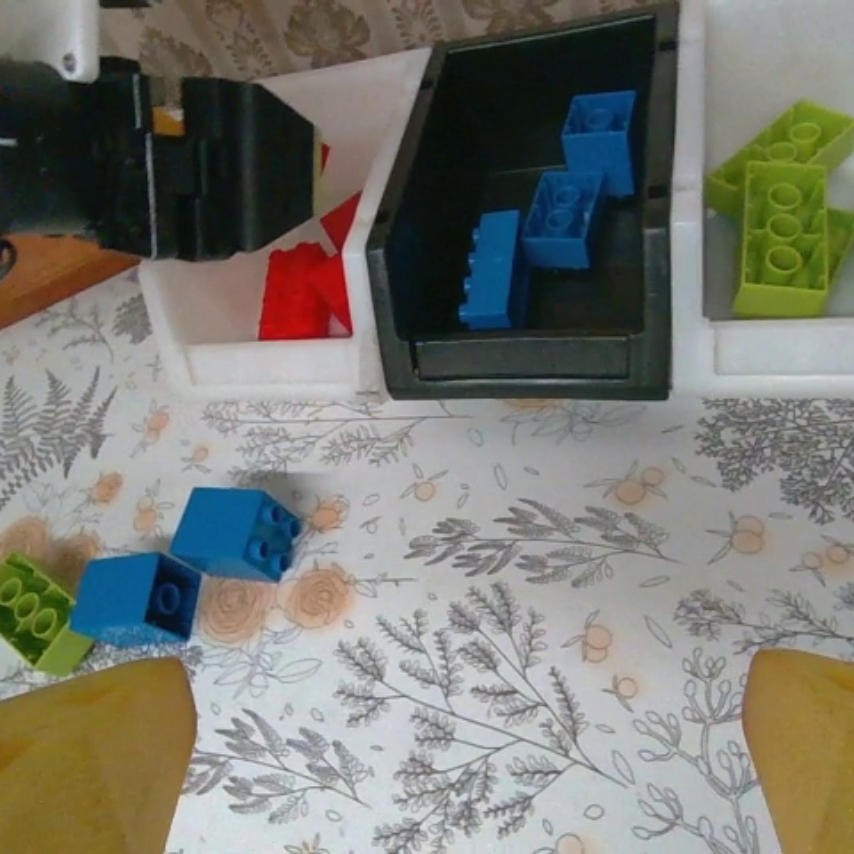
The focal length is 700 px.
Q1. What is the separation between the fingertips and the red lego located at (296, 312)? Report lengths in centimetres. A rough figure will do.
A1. 30 cm

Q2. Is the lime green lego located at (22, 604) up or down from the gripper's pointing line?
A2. down

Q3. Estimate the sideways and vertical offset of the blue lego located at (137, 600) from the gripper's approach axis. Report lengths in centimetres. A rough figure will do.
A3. 14 cm to the left and 12 cm down

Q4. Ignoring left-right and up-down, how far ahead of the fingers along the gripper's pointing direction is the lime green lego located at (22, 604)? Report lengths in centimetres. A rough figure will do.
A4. 19 cm

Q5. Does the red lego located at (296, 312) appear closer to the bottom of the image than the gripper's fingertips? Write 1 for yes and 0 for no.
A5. 0

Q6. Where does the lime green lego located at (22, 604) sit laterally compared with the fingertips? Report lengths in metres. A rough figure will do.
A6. 0.21 m to the left

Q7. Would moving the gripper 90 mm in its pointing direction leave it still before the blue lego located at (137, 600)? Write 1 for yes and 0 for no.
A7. 1

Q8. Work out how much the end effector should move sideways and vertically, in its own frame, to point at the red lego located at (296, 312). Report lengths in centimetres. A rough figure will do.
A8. 8 cm to the left and 3 cm down

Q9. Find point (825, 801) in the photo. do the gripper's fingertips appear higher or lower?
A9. higher

